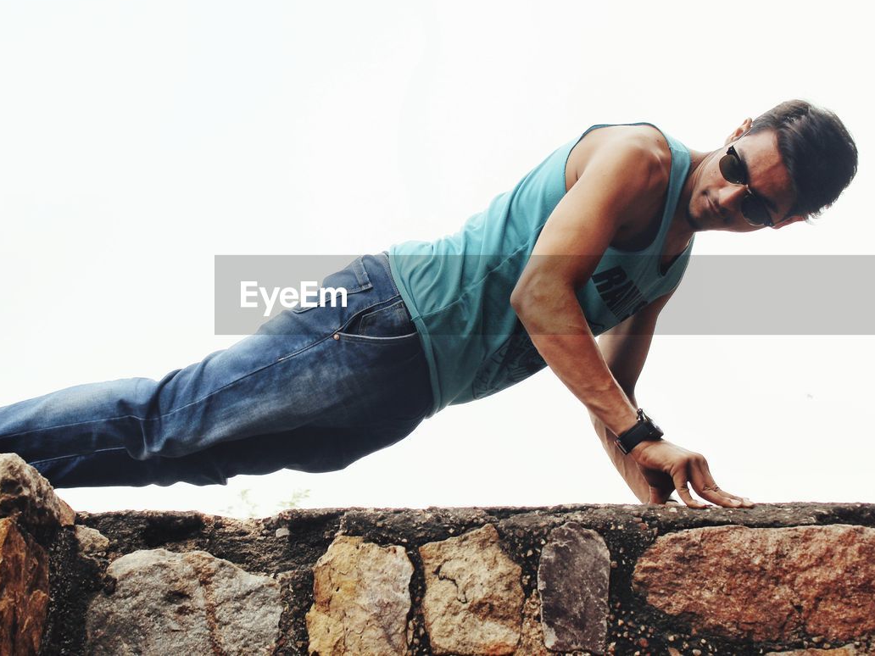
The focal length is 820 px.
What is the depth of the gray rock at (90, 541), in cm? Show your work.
Edges: (77, 539), (108, 539)
True span ≈ 6.0 cm
Span in the image = 108 − 77 = 31 px
Distance = focal length × true span ÷ span in the image = 820 × 6.0 ÷ 31 = 158.7 cm
